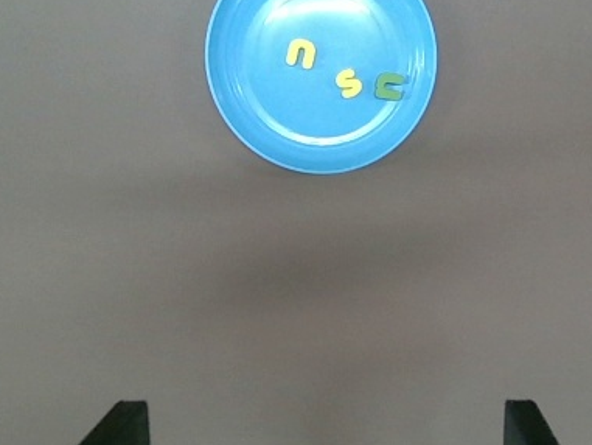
<question>Let me know the depth of the spot at (x=529, y=246). Give it in cm. Answer in a sentence.</question>
<answer>The depth of the spot at (x=529, y=246) is 58.1 cm.</answer>
<question>How far is the spot at (x=539, y=330) from me, looking through this camera? Give it in cm. Answer in a sentence.</question>
<answer>The distance between the camera and the spot at (x=539, y=330) comes out to 60.9 cm.</answer>
<question>Depth estimate for the spot at (x=373, y=203), please. Give it in cm. Answer in a sentence.</question>
<answer>The distance between the camera and the spot at (x=373, y=203) comes out to 57.1 cm.</answer>
<question>Estimate depth: the spot at (x=227, y=28). Give it in cm. Answer in a sentence.</question>
<answer>The distance between the lens and the spot at (x=227, y=28) is 51.4 cm.</answer>
<question>Using depth, how far is the spot at (x=539, y=330) from the spot at (x=529, y=246)? Give it in cm. Answer in a sentence.</question>
<answer>A string stretched from the spot at (x=539, y=330) to the spot at (x=529, y=246) would measure 9.5 cm.</answer>
<question>What's the depth of the spot at (x=170, y=436) in this frame? Give it in cm. Answer in a sentence.</question>
<answer>The depth of the spot at (x=170, y=436) is 65.0 cm.</answer>
<question>how far away is the spot at (x=300, y=17) from the camera in this shot
Give it in cm. Answer in a sentence.</question>
<answer>Looking through the camera, the spot at (x=300, y=17) is about 51.7 cm away.</answer>
<question>Find the distance between the spot at (x=574, y=179) and the camera. Give it in cm. Answer in a sentence.</question>
<answer>Along the camera's viewing axis, the spot at (x=574, y=179) is 56.0 cm out.</answer>
